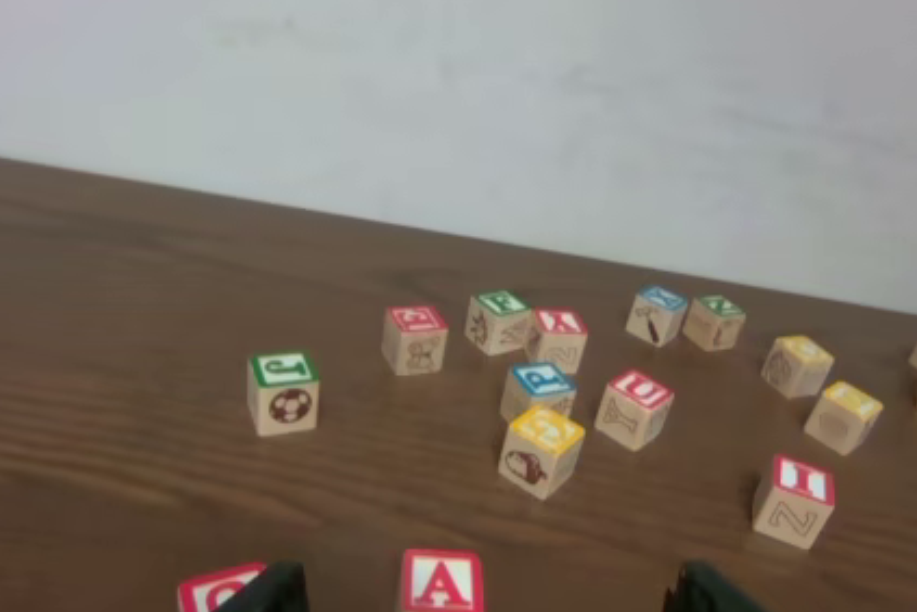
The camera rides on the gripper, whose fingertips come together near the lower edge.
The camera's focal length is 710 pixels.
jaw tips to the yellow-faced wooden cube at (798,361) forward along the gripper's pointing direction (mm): 348
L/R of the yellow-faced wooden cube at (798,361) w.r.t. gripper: right
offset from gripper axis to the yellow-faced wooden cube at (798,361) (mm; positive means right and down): [210, 141]
